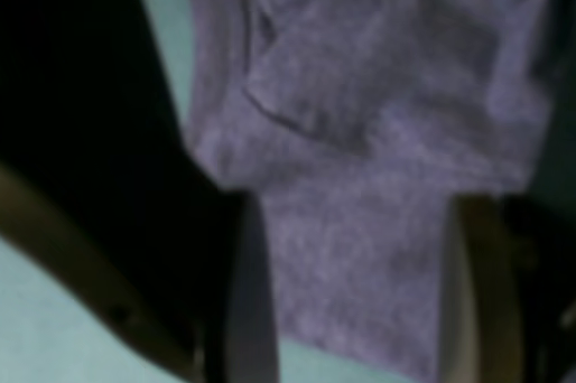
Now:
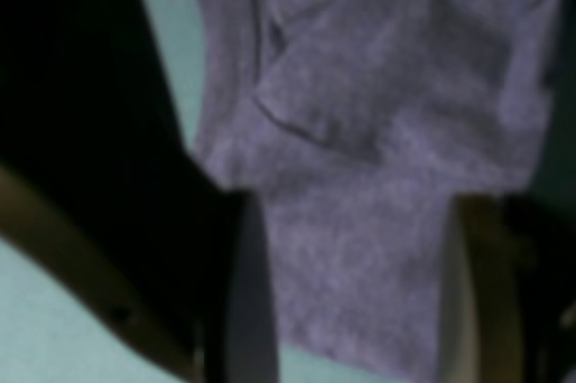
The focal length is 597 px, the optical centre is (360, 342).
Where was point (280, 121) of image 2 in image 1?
[269, 112]
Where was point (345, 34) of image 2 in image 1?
[334, 24]
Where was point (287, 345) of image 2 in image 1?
[283, 341]
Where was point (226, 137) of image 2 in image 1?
[215, 127]
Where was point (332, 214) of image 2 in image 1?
[321, 205]
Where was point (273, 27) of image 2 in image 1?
[263, 18]
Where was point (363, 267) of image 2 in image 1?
[353, 258]
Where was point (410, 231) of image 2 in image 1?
[399, 222]
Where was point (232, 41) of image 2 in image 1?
[221, 31]
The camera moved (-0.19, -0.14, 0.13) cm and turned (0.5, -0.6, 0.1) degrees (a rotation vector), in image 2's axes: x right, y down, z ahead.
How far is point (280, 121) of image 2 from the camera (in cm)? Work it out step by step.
In image 1: (269, 112)
Lens distortion: small
With the camera's turn undone = (269, 112) rotated by (-0.5, 0.6, -0.1) degrees = (275, 118)
Shift in x = 275 - 280 = -5 px, too small to triangulate
Depth: about 25.4 cm
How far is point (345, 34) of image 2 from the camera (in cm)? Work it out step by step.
In image 1: (334, 24)
Lens distortion: small
With the camera's turn undone = (334, 24) rotated by (-0.5, 0.6, -0.1) degrees = (340, 31)
Shift in x = 340 - 345 = -5 px, too small to triangulate
Depth: about 23.8 cm
